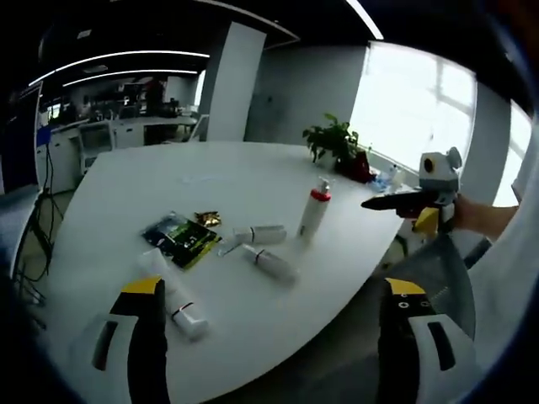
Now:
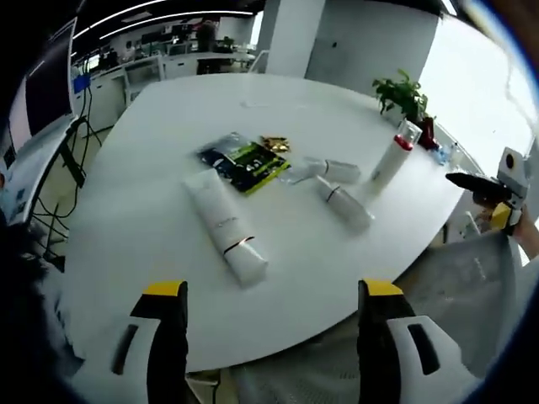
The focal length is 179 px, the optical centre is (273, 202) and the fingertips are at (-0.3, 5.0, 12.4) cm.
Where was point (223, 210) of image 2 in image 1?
[168, 283]
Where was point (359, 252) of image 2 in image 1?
[290, 303]
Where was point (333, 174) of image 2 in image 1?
[260, 239]
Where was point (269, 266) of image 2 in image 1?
[209, 325]
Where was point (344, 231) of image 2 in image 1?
[275, 288]
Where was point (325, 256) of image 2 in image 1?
[258, 311]
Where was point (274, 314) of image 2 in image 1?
[222, 361]
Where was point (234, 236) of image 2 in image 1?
[178, 303]
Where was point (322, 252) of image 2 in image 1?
[256, 308]
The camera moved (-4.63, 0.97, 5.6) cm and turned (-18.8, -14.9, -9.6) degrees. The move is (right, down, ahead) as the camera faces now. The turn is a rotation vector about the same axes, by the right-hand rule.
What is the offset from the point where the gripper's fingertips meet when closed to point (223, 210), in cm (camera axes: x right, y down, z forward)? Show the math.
Same point in image 1: (168, 283)
Lens distortion: too large to triangulate
Depth by eye ≈ 22.4 cm
Right of the camera = (x − centre x) × depth / focal length = (223 − 273) × 22.4 / 179 = -6.3 cm
Down from the camera = (y − centre y) × depth / focal length = (210 − 202) × 22.4 / 179 = 1.0 cm
From the fingertips = (right, down, depth) − fingertips = (-6.3, 1.0, 22.4) − (-0.3, 5.0, 12.4) = (-6.0, -4.0, 10.0) cm
Would closing now pinch that exact spot? no
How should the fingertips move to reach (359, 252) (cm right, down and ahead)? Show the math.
Same point in image 1: (290, 303)
Lens distortion: too large to triangulate
Depth by eye ≈ 24.4 cm
Right of the camera ≈ 13.2 cm
Down from the camera ≈ 7.8 cm
From the fingertips = (right, down, depth) − fingertips = (13.2, 7.8, 24.4) − (-0.3, 5.0, 12.4) = (13.5, 2.8, 12.0) cm
Would closing now pinch that exact spot? no
